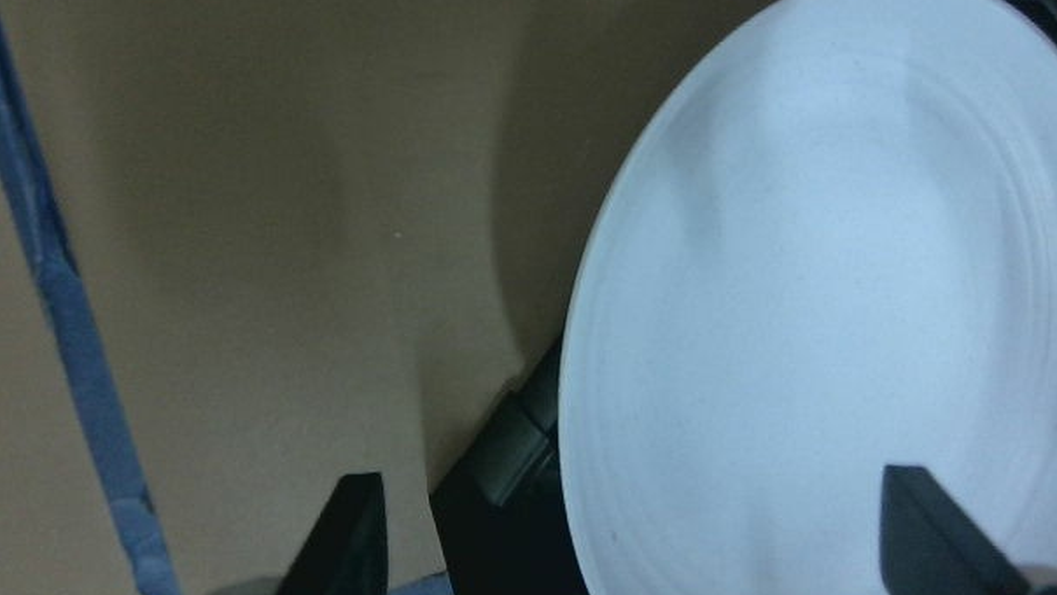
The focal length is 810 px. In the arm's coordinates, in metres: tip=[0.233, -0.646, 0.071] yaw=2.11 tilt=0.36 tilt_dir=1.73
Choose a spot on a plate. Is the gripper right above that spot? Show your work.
Plate: pixel (847, 270)
Spot straight below the gripper: (580, 426)
Gap right in the image ~ 0.095 m
Gap up in the image ~ 0.015 m
Image right, in the arm's axes = (cos(yaw), sin(yaw)) = (cos(2.11), sin(2.11)) = (-0.513, 0.858)
Image up, in the arm's axes = (-sin(yaw), cos(yaw)) = (-0.858, -0.513)
Move = gap right * image right + gap up * image up = 0.095 * (-0.513, 0.858) + 0.015 * (-0.858, -0.513) = (-0.062, 0.074) m
New position = tip + move = (0.233, -0.646) + (-0.062, 0.074) = (0.171, -0.572) m
Length of the move = sqrt((-0.062)**2 + 0.074**2) = 0.097 m
Lined up (within 0.02 m)? 0.097 >= 0.02, so no
